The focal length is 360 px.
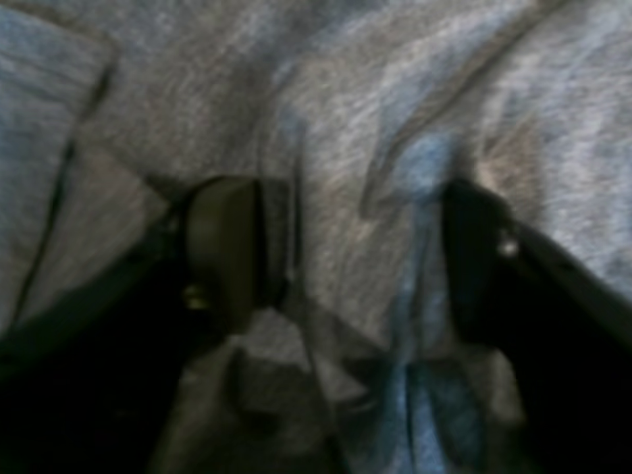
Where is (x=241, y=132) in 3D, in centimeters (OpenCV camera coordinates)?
(-1.9, -2.8, 9.8)

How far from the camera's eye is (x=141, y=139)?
10.2cm

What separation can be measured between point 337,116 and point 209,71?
0.121 ft

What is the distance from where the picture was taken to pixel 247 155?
0.097m

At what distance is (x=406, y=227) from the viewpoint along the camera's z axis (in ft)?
0.309

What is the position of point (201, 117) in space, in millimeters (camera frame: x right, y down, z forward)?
(-30, -32, 100)

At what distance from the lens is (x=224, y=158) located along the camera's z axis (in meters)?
0.099

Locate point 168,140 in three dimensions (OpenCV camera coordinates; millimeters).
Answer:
(-39, -26, 101)

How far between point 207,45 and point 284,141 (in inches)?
1.35

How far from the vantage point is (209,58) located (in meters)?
0.099

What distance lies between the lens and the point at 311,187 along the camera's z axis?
93mm

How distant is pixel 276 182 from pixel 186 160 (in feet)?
0.083

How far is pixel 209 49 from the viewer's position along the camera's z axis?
9.9cm

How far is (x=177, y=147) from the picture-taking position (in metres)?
0.100

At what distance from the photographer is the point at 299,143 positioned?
9.4 centimetres

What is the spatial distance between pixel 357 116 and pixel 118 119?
0.213 ft

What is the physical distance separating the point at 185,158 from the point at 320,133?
37 millimetres
